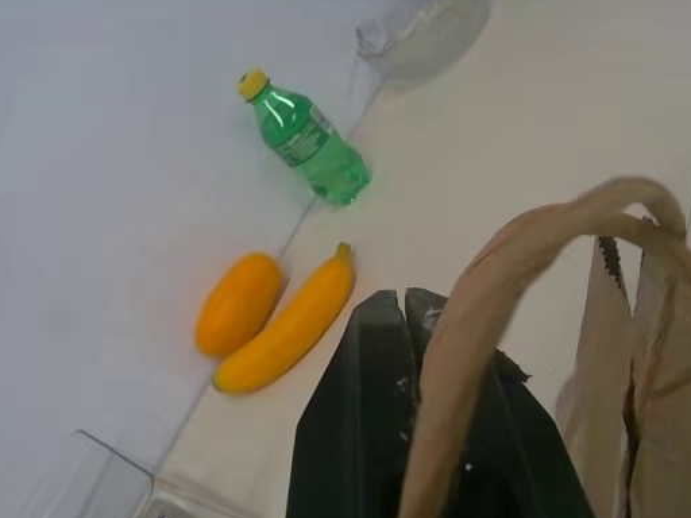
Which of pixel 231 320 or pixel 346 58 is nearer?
pixel 231 320

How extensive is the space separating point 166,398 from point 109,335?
0.266 feet

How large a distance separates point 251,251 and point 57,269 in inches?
7.04

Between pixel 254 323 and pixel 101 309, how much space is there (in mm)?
134

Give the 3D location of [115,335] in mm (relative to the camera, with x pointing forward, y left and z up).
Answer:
(485, 206, -69)

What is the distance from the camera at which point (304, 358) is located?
459 mm

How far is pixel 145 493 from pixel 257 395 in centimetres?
13.6

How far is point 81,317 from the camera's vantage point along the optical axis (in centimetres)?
46.9

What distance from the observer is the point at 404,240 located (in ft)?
1.521

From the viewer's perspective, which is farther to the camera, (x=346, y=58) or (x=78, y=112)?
(x=346, y=58)

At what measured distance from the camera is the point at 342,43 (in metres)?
0.665

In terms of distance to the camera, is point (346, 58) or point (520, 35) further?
point (346, 58)

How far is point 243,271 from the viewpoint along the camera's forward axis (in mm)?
524

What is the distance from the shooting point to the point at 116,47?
0.498 m

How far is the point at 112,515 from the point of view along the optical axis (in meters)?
0.458

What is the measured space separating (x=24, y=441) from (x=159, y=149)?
0.279m

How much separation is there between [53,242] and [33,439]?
0.535 ft

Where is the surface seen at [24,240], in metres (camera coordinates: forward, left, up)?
(0.448, 0.266, 0.015)

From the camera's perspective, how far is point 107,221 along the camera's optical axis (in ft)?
1.598

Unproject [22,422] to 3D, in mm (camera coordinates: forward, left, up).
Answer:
(436, 261, -133)

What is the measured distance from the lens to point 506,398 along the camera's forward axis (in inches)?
2.63
